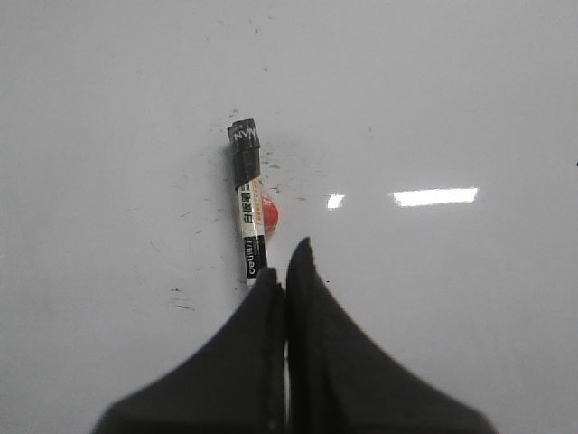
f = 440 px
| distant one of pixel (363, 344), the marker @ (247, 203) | marker @ (247, 203) |
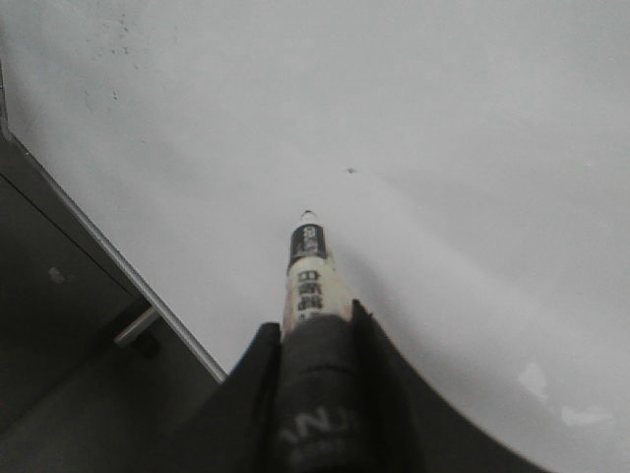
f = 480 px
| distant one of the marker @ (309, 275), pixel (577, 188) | pixel (577, 188) |
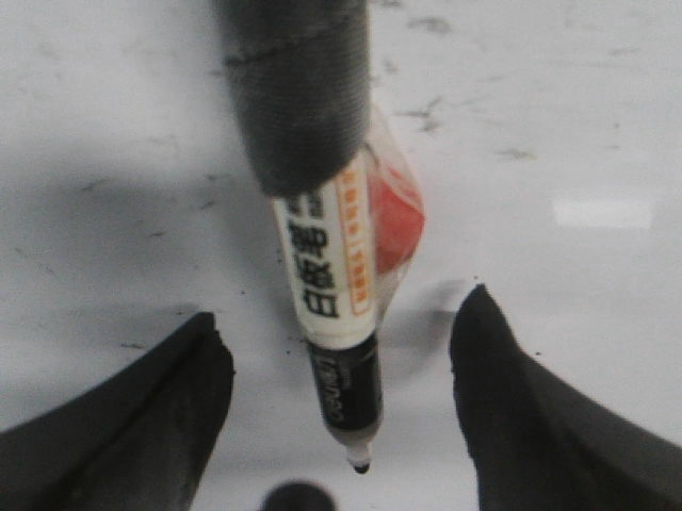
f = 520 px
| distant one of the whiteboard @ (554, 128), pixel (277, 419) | pixel (277, 419) |
